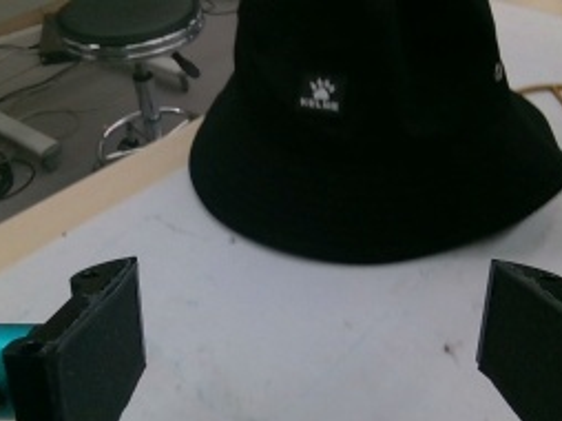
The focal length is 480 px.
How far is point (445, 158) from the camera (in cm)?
30.1
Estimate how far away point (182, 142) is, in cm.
44.1
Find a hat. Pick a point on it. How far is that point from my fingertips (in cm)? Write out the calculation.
Where the fingertips would meet: pixel (306, 297), depth ≈ 11.4 cm
Hat: pixel (377, 122), depth ≈ 29.5 cm
Forward = object depth - fingertip depth = 29.5 - 11.4 = 18.1 cm
Right of the fingertips ≈ 5.9 cm
Down from the fingertips ≈ -9.5 cm
Straight-line distance = sqrt(forward^2 + right^2 + down^2) = sqrt(18.1^2 + 5.9^2 + (-9.5)^2) = 21.3 cm
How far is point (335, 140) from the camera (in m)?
0.307
